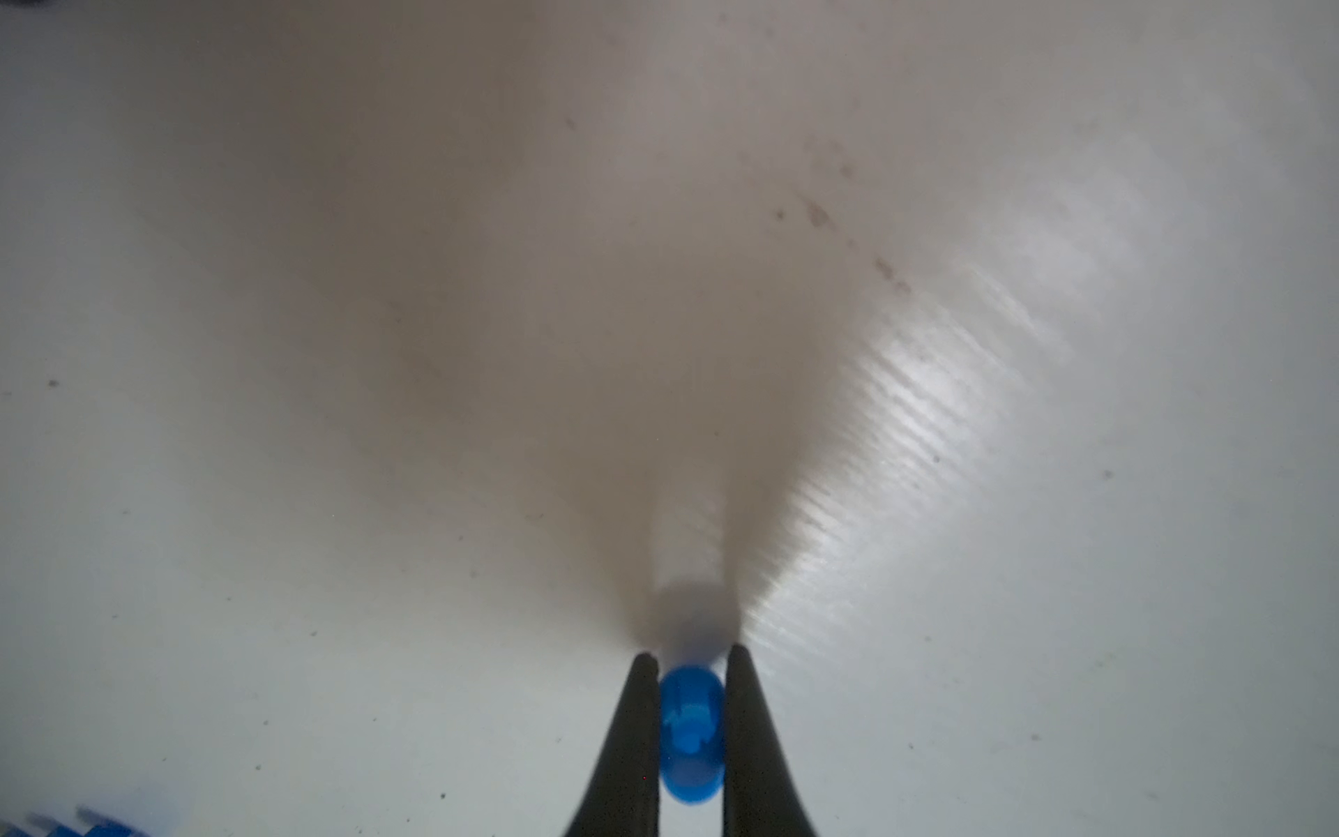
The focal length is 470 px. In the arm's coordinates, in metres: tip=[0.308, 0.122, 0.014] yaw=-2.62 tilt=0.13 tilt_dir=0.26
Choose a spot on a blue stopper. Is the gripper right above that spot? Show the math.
Blue stopper: at (690, 687)
Where the gripper would land: (684, 672)
Offset right in the picture ≈ 0.002 m
Offset up in the picture ≈ -0.003 m
Picture right, in the arm's axes = (cos(yaw), sin(yaw)) = (cos(-2.62), sin(-2.62)) = (-0.867, -0.498)
Picture up, in the arm's axes = (-sin(yaw), cos(yaw)) = (0.498, -0.867)
Move = offset right · picture right + offset up · picture up = 0.002 · (-0.867, -0.498) + (-0.003) · (0.498, -0.867) = (-0.003, 0.002) m
Target = tip + move = (0.308, 0.122) + (-0.003, 0.002) = (0.305, 0.124) m
Length of the move = √((-0.003)² + 0.002²) = 0.004 m
Lined up (within 0.02 m)? 0.004 < 0.02, so yes
